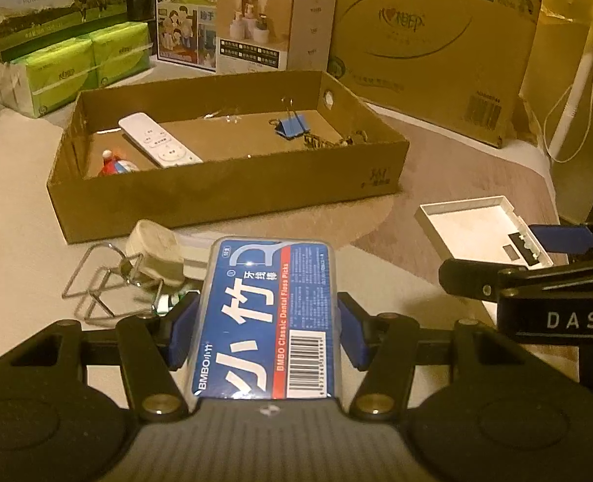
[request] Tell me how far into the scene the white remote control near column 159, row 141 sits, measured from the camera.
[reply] Approximately 37.7cm
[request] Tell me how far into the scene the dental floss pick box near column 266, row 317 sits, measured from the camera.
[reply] Approximately 12.9cm
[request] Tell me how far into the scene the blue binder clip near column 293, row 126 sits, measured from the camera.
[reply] Approximately 44.2cm
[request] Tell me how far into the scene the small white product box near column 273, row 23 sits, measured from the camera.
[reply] Approximately 42.0cm
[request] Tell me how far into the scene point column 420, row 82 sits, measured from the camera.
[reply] Approximately 50.7cm
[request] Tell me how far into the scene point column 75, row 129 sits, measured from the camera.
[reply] Approximately 32.5cm
